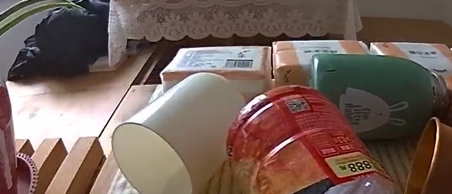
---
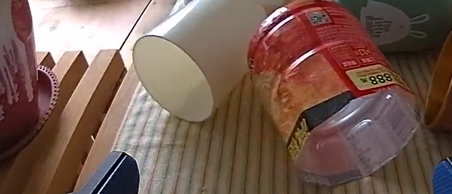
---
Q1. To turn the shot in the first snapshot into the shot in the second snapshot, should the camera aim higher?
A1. No

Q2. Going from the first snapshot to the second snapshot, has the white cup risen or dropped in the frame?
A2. Risen

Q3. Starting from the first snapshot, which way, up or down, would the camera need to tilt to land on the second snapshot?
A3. Down

